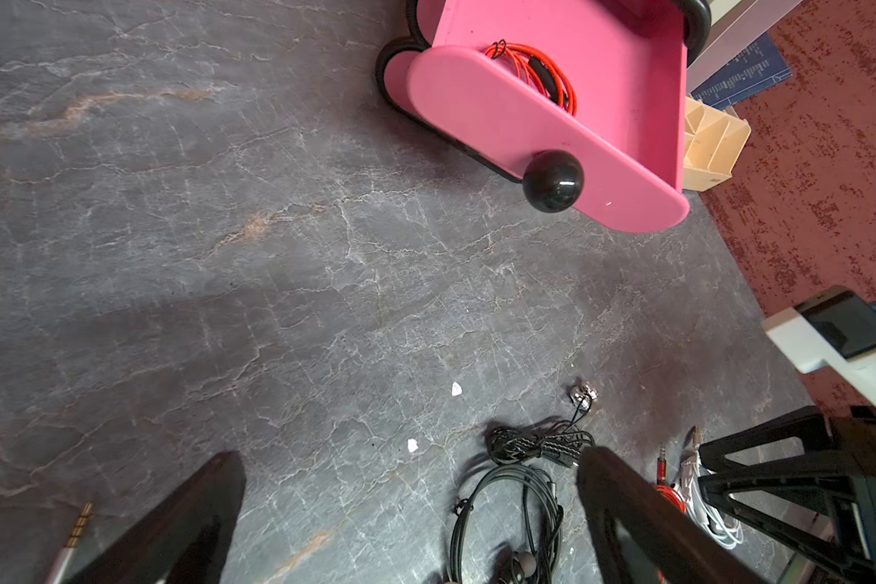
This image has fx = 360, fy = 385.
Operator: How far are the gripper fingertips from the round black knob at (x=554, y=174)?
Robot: ~5.6 in
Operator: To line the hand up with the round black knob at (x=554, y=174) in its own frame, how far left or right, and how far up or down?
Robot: 2.8 in right, then 1.8 in up
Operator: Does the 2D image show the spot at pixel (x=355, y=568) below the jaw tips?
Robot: yes
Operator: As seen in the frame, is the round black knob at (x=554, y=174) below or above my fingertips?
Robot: above
